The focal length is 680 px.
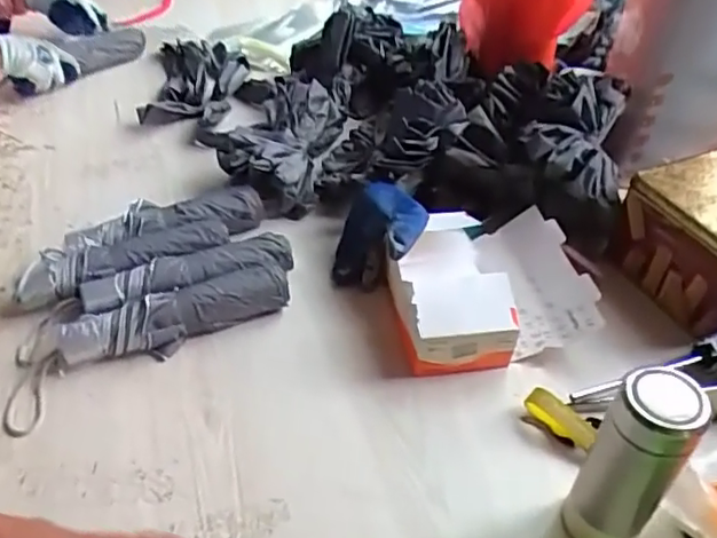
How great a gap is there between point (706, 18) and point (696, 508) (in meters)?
0.593

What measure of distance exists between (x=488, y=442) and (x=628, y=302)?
289 mm

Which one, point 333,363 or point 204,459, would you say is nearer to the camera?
point 204,459

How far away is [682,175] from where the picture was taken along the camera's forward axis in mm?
827

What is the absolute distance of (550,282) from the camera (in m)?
0.788

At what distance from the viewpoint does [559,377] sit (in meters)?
0.730

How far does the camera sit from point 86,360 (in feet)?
2.394

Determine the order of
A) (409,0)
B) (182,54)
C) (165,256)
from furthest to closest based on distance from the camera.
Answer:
(409,0) > (182,54) > (165,256)

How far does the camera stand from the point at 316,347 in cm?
79.5

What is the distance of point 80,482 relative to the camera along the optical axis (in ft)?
2.065

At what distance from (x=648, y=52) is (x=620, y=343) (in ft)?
1.710

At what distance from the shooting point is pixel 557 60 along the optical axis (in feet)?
4.129

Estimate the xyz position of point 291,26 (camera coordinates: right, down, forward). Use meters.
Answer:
(-0.136, -0.492, 1.389)

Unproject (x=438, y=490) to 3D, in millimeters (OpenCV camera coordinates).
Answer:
(74, 207, 640)

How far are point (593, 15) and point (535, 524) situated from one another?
0.993 metres

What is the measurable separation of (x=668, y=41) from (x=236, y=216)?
62.8 centimetres

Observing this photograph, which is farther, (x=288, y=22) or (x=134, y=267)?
(x=288, y=22)

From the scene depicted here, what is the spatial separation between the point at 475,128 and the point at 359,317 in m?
0.324

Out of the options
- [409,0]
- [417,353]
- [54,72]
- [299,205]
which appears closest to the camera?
[417,353]

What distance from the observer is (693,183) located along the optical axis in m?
0.821

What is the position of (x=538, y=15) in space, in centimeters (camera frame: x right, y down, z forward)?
(29.2, -41.1, 110.9)

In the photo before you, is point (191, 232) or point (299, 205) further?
point (299, 205)

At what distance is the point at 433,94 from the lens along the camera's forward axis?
0.986 meters
